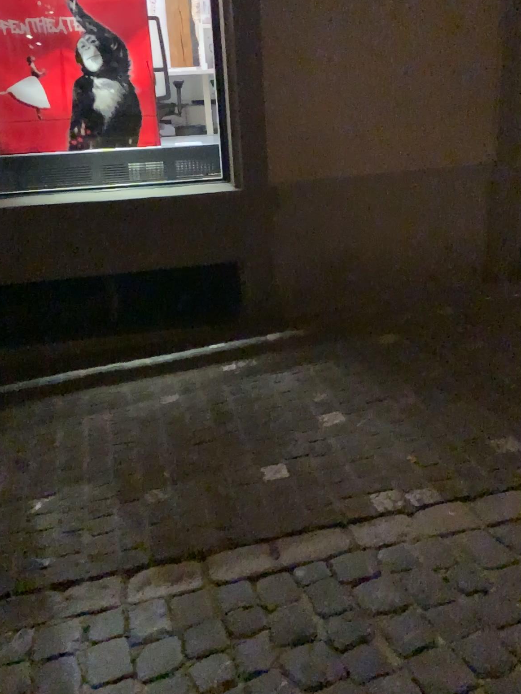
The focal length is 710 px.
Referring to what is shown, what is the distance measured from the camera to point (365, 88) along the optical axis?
381 cm

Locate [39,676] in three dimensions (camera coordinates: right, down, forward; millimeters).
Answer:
(-589, 881, 1948)

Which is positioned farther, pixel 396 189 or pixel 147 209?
pixel 396 189

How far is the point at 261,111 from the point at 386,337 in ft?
4.49

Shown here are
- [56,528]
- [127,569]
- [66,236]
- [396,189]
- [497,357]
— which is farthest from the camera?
[396,189]

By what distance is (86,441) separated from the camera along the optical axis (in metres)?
3.11

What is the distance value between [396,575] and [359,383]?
1293mm

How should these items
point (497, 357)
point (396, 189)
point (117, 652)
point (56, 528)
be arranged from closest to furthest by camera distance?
point (117, 652) < point (56, 528) < point (497, 357) < point (396, 189)

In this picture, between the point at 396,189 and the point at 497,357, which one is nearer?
the point at 497,357

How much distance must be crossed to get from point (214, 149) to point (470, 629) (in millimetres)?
3003

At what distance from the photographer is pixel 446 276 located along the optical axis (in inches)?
169

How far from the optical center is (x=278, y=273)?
4089 millimetres

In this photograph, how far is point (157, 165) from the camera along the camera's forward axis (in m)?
4.08

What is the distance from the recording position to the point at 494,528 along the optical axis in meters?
2.31

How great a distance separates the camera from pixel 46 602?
2.23 m

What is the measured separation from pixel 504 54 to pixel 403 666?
11.1 ft

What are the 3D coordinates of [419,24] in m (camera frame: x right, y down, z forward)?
(0.86, -1.73, 3.77)

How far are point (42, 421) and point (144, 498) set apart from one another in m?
0.92

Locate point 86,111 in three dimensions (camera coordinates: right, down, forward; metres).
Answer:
(-0.96, -1.30, 3.91)

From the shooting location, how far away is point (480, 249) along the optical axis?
168 inches

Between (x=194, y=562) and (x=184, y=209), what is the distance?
6.88 ft

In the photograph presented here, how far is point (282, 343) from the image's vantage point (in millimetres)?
3883

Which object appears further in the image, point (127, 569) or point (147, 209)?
point (147, 209)
